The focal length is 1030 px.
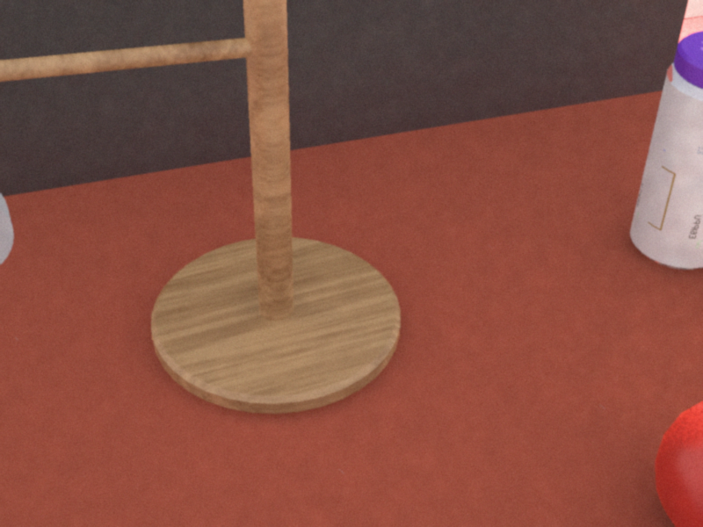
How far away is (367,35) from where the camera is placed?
85.4 centimetres

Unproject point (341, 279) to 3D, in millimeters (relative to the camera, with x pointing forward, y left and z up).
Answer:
(658, 6, -10)

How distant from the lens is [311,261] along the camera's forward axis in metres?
0.672

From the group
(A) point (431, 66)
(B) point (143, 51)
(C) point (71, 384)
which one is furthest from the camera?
(A) point (431, 66)

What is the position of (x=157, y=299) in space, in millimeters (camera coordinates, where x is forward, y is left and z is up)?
(643, 121, -22)

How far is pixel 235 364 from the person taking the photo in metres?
0.597

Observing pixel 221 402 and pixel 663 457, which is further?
pixel 221 402

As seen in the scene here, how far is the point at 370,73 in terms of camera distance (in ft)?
2.878

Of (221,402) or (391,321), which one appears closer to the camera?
(221,402)

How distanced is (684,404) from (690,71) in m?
0.197

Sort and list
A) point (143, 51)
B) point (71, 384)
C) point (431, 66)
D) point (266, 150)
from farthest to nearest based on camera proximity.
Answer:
point (431, 66) > point (71, 384) > point (266, 150) > point (143, 51)

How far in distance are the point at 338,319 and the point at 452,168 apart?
208mm

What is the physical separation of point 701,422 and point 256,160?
26.4cm

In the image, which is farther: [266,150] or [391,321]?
[391,321]

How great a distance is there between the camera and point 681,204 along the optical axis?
2.160 ft

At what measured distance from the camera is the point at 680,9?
0.940m

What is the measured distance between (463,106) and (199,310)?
1.289 ft

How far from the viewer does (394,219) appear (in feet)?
2.408

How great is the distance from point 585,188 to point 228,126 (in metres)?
0.299

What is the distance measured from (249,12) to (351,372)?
0.693 feet

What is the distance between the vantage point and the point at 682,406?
23.48 inches

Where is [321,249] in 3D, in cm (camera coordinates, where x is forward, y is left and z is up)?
(68.2, 2.0, 0.9)

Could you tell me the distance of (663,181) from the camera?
2.163 ft
